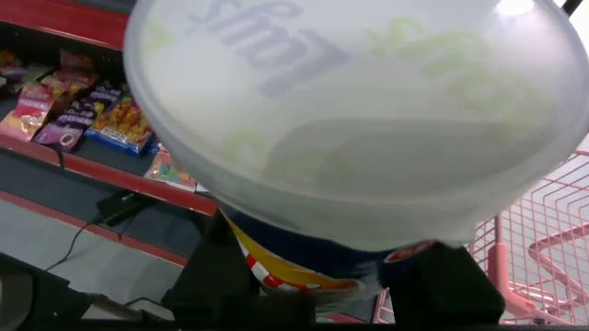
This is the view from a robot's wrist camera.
How far back from the lens is the spot at (150, 252) in cm?
104.0cm
Is the spot at (36, 67) located more distant from the camera compared to the spot at (26, 243)? Answer yes or no.
no
How much is the distance from the spot at (36, 67) to the spot at (187, 231) in cm?
67.1cm
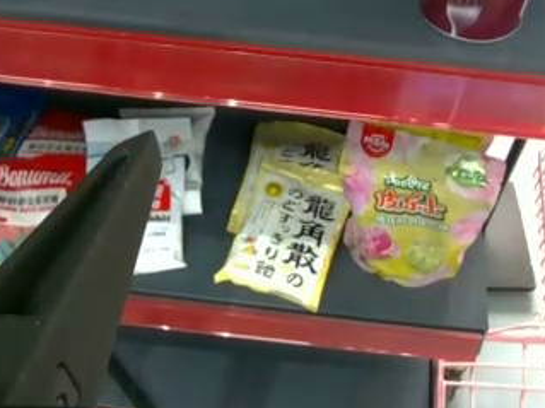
How far back from the lens is the spot at (118, 125) in cm?
75.9cm
Is the spot at (282, 323) located more distant from the camera compared to the spot at (407, 130)? Answer yes or no.
yes
How much is the distance from the spot at (282, 323) to the spot at (438, 72) in cm?
43.6cm
